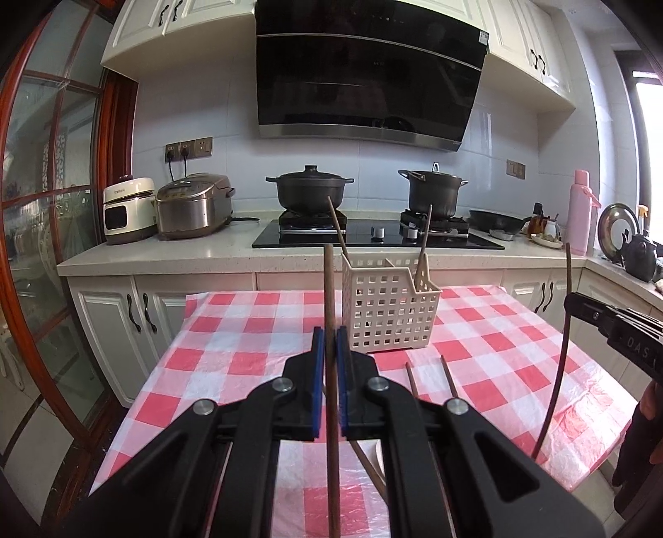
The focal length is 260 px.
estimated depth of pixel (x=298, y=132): 37 in.
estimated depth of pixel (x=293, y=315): 20 in.
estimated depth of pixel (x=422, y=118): 35 in.
